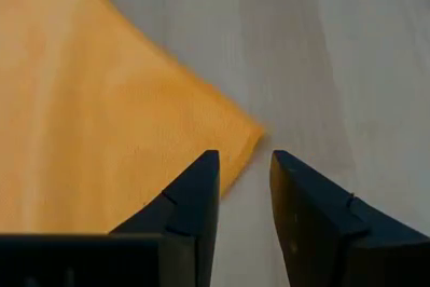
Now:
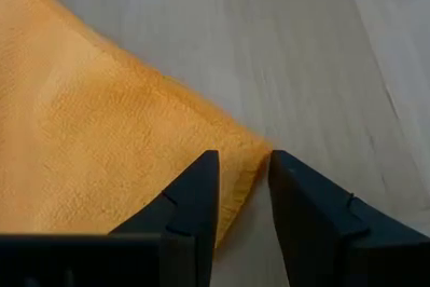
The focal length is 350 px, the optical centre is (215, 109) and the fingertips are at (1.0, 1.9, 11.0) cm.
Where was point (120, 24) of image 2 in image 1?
[166, 35]
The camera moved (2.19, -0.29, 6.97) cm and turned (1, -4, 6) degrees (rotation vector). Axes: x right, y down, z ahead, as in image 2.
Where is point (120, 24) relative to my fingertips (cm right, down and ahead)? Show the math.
In image 1: (166, 35)
Lens distortion: small
Corrected for the turn = (166, 35) rotated by (-1, 4, -6) degrees = (184, 46)
Shift in x = 184 - 120 = 64 px
Pixels from centre = 184 - 215 = -31 px
Depth = (focal length × move right - pixels from centre × move ahead) / shift = (350 × 2.19 - (-31) × 6.97) / 64 = (766.5 - (-216.07)) / 64 = 982.57 / 64 = 15.4 cm
Right of the camera = (x - centre x) × depth / focal length = (120 - 215) × 15.4 / 350 = -4.2 cm
Down from the camera = (y - centre y) × depth / focal length = (24 - 109) × 15.4 / 350 = -3.7 cm
From the fingertips = (right, down, depth) - fingertips = (-4.2, -3.7, 15.4) - (1.0, 1.9, 11.0) = (-5.2, -5.6, 4.4) cm
Between the fingers? no
